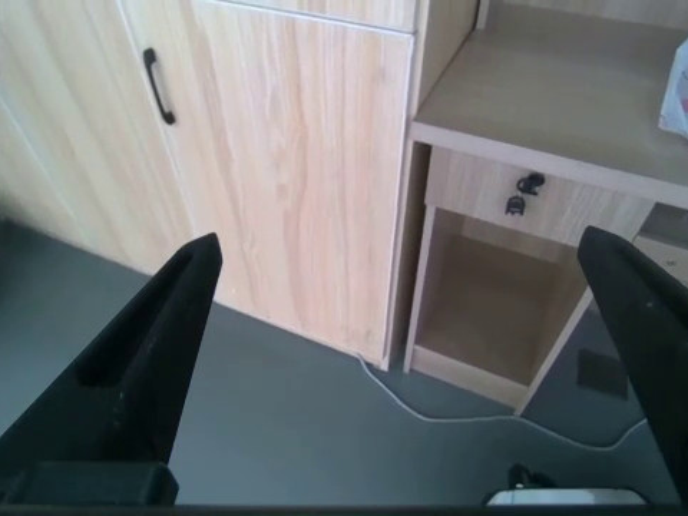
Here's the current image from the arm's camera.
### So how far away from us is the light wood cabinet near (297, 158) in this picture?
The estimated depth of the light wood cabinet near (297, 158) from the camera is 26.8 in.

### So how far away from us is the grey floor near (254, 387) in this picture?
The estimated depth of the grey floor near (254, 387) from the camera is 39.1 in.

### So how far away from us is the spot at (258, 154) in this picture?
The estimated depth of the spot at (258, 154) from the camera is 27.7 in.

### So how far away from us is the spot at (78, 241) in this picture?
The estimated depth of the spot at (78, 241) from the camera is 44.0 in.

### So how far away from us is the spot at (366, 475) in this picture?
The estimated depth of the spot at (366, 475) from the camera is 35.1 in.

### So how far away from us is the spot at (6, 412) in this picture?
The estimated depth of the spot at (6, 412) from the camera is 36.8 in.

